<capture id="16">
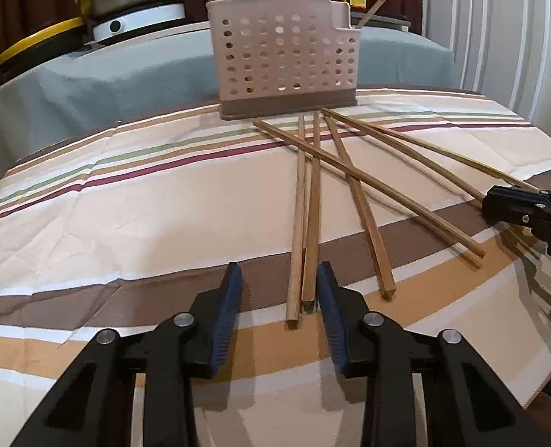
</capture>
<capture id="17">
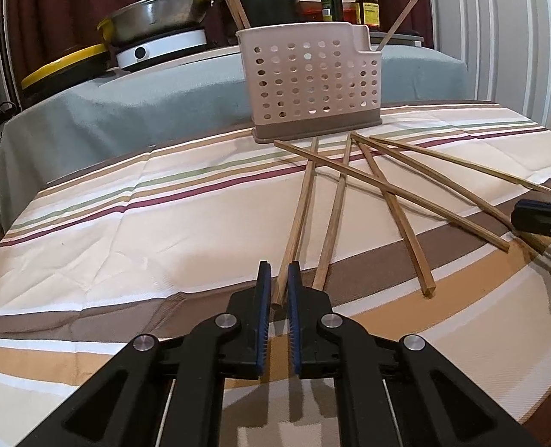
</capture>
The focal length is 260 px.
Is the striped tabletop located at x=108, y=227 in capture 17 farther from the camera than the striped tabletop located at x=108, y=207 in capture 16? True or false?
True.
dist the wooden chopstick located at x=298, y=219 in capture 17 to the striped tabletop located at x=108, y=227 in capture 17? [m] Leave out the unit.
0.181
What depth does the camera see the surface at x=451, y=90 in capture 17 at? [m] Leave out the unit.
0.522
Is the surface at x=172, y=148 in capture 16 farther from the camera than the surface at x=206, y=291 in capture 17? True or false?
True.
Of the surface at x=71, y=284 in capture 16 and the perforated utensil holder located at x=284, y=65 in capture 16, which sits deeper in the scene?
perforated utensil holder located at x=284, y=65 in capture 16
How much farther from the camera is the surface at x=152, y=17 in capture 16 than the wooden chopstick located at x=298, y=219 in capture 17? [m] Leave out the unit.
0.217
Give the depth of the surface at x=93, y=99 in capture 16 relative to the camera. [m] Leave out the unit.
0.387
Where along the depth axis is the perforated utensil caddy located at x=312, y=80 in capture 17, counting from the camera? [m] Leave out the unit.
0.281
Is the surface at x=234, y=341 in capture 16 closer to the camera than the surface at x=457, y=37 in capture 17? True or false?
True.
